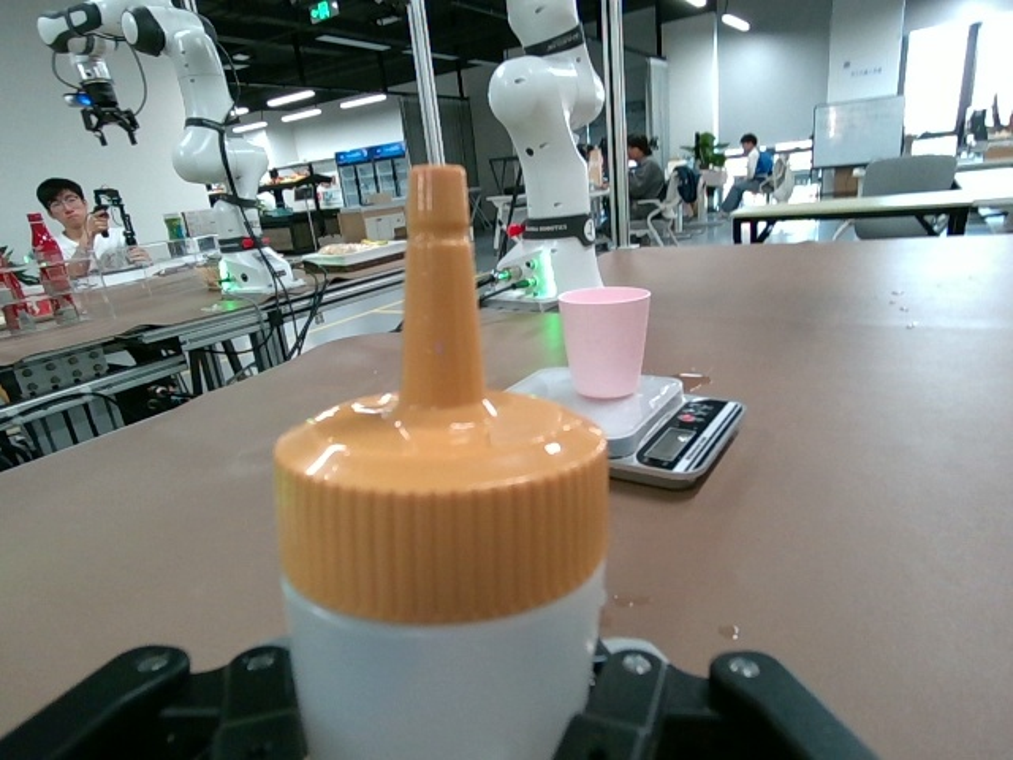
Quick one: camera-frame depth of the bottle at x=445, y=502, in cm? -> 8.1
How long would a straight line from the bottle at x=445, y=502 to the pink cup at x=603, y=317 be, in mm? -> 413
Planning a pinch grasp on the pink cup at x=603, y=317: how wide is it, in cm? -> 6.4
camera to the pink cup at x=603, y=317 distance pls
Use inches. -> 18.9
